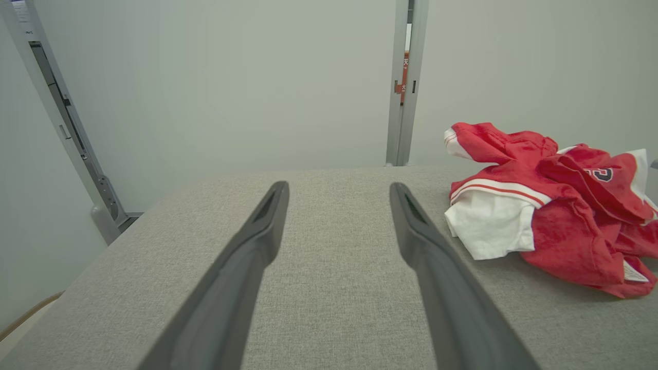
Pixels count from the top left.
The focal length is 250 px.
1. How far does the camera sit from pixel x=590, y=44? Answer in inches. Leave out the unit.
26.3
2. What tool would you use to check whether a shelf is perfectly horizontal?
A spirit level
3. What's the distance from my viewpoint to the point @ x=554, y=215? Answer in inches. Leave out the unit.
9.1
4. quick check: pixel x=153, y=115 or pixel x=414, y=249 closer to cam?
pixel x=414, y=249
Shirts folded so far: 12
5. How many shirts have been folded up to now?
12 shirts
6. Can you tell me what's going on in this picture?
A gripper's two dark fingers reach over a grey fabric-like surface, with a crumpled red and white piece of clothing lying on the right and pale panels behind.
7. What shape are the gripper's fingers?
They are long and narrow, with blunt, rounded tips.
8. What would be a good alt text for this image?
Two gripper fingers above a grey surface with a rumpled red and white garment off to the side.
